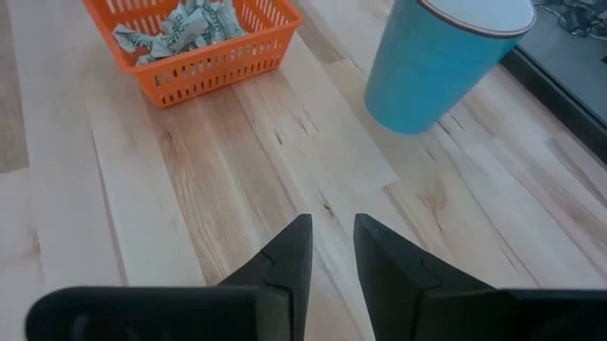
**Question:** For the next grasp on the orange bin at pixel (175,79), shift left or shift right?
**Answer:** Left.

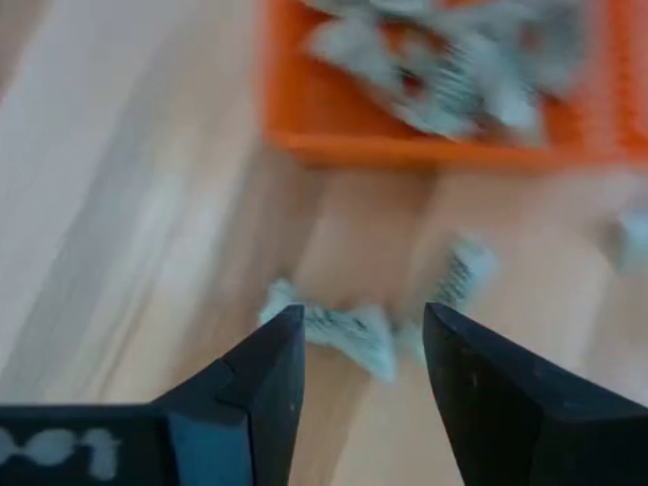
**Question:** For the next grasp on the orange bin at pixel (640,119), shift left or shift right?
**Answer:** Right.

